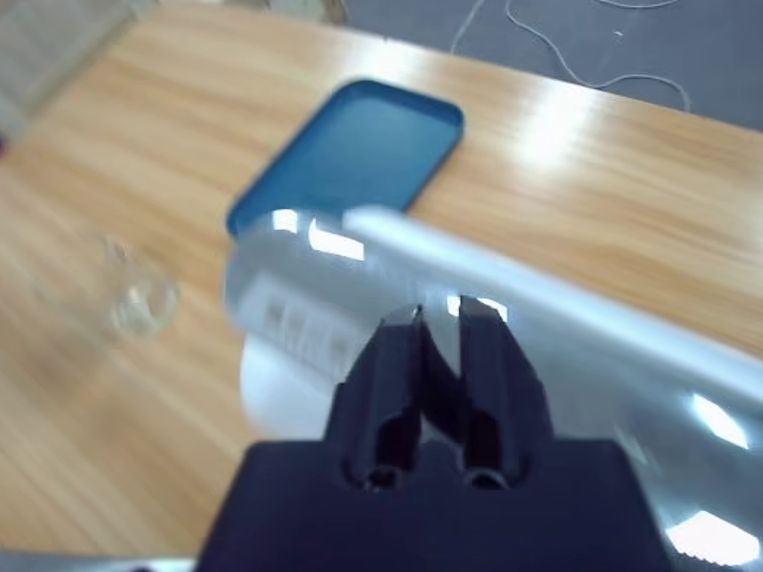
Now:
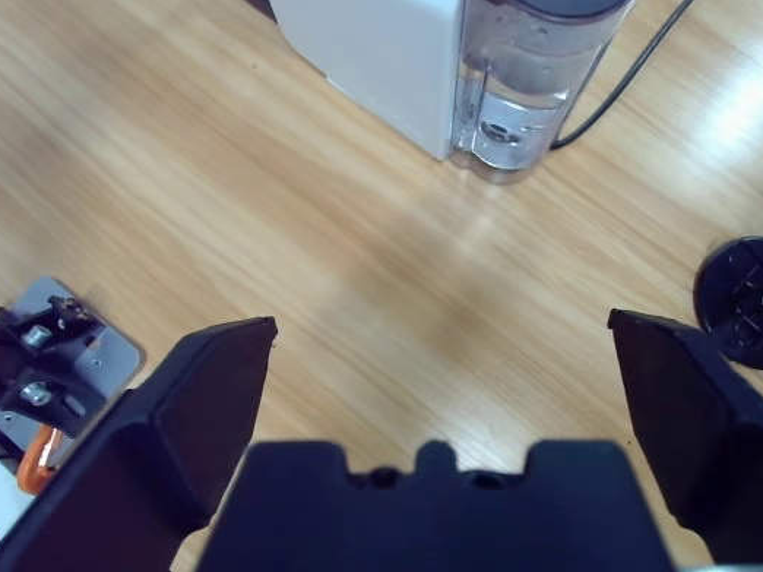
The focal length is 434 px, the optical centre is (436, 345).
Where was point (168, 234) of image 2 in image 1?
out of view
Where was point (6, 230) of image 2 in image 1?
out of view
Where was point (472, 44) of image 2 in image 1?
out of view
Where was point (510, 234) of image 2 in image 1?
out of view
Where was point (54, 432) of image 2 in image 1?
out of view
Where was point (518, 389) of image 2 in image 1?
out of view
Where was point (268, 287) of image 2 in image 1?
out of view
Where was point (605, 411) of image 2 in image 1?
out of view
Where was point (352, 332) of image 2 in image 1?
out of view
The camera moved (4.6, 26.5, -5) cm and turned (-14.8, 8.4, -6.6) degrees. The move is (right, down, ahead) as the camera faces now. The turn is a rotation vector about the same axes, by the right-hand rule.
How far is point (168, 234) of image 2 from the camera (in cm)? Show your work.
Same point in image 1: out of view, so can't triangulate
Estimated depth ≈ 35.4 cm
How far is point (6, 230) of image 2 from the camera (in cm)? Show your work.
Same point in image 1: out of view, so can't triangulate
Estimated depth ≈ 35.0 cm
